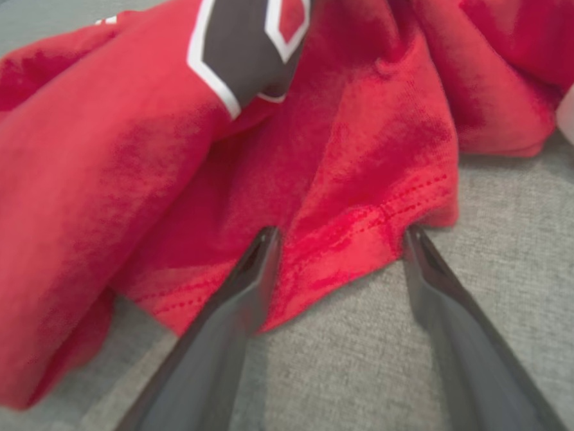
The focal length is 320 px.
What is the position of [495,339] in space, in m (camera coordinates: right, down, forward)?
(0.043, 0.026, 0.061)

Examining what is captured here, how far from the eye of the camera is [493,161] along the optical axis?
0.102 m

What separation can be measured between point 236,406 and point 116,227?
0.053 meters

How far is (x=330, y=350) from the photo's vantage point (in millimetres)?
85

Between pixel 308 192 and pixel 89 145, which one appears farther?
pixel 308 192

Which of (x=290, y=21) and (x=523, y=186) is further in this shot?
(x=523, y=186)

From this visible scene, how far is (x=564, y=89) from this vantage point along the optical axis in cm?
8.5

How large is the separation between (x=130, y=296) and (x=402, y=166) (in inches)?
3.48

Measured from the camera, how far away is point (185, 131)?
7.1 centimetres

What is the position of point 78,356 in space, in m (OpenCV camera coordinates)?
(-0.057, 0.039, 0.094)

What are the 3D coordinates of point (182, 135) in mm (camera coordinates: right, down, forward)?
(-22, -17, 71)

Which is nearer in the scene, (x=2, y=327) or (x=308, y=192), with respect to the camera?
(x=2, y=327)

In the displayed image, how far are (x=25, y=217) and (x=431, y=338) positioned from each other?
95 millimetres

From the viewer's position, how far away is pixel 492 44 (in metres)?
0.086

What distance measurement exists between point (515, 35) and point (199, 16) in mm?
85

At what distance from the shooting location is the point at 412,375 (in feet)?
0.252

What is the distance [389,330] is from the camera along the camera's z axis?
0.274ft

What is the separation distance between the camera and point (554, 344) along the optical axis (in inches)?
2.80

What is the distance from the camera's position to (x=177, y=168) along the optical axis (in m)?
0.075

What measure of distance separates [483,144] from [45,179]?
11.6 cm
